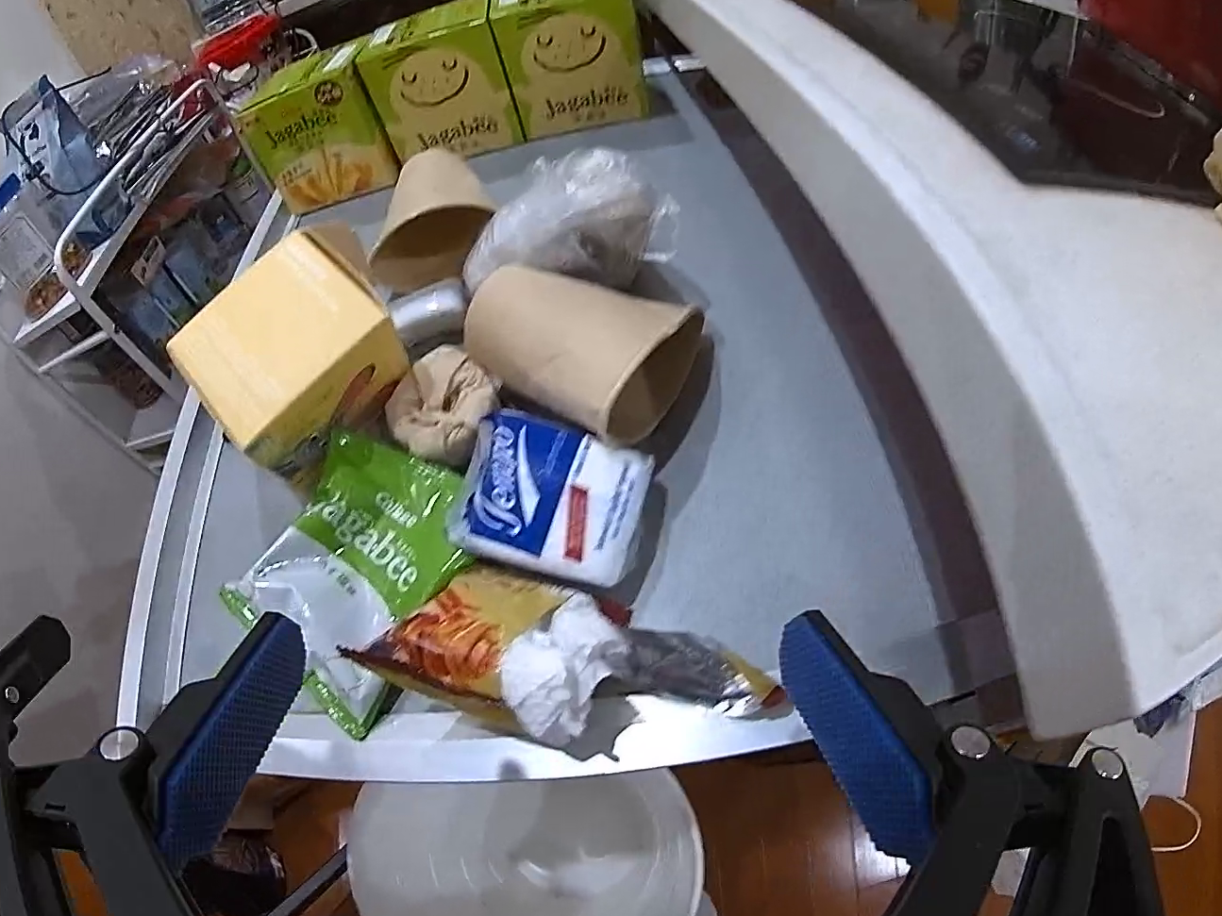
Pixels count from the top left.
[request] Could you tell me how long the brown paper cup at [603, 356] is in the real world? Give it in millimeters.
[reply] 101 mm
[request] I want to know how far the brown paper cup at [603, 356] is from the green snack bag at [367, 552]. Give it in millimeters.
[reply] 129 mm
